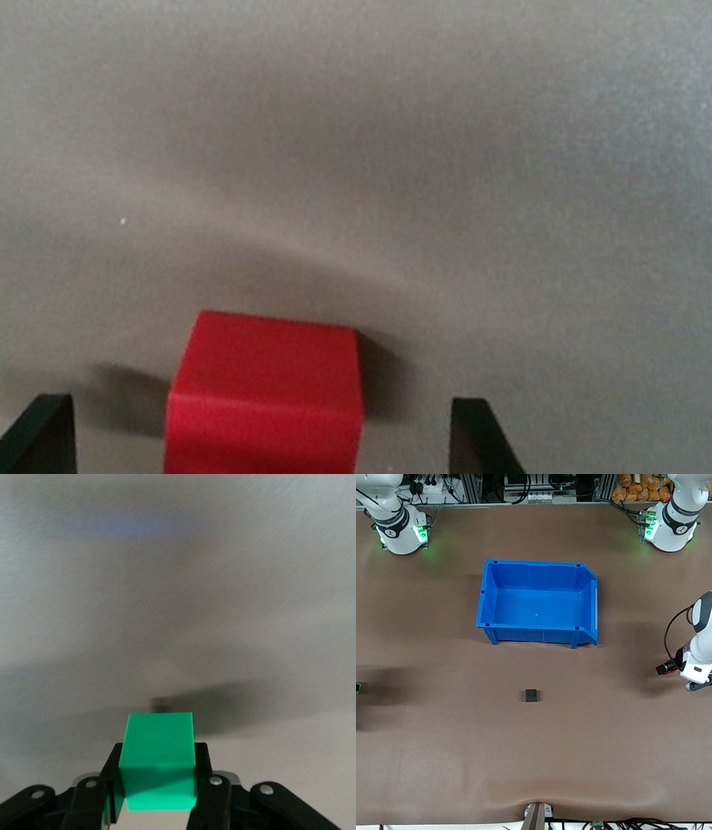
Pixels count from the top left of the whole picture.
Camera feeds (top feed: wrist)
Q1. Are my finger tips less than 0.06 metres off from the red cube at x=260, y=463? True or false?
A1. True.

